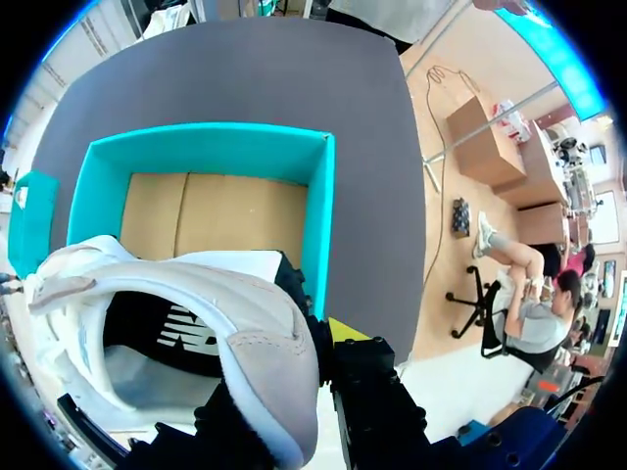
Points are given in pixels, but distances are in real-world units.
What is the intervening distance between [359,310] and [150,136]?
1.348ft

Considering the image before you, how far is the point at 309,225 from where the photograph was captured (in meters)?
0.280

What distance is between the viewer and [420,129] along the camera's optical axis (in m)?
1.316

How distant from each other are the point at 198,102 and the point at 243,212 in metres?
0.280

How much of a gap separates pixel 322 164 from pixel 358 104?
0.273 m

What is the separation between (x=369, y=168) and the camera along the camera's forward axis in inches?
14.06

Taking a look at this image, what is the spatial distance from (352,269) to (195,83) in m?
0.528

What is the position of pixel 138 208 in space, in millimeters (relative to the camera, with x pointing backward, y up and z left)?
(-279, 59, 317)

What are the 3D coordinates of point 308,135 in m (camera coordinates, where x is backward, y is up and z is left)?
(-0.197, 0.109, 0.003)

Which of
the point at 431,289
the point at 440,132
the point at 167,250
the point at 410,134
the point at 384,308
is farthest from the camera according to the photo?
the point at 440,132

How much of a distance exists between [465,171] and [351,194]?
1627 mm

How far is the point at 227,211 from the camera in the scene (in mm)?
307

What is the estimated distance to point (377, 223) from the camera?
351mm

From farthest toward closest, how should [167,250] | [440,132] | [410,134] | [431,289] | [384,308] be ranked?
[440,132], [431,289], [410,134], [384,308], [167,250]

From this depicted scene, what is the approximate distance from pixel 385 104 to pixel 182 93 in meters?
0.467

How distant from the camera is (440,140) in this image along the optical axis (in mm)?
1340

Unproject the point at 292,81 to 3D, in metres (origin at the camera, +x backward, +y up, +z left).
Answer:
(-0.351, 0.342, 0.041)

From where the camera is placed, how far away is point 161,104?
0.301 metres

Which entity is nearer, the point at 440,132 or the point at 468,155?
the point at 468,155

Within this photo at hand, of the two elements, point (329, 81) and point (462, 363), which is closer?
point (329, 81)

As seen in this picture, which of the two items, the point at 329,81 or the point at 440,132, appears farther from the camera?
the point at 440,132

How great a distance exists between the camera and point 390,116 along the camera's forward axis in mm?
380

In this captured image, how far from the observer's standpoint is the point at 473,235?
4.315 ft
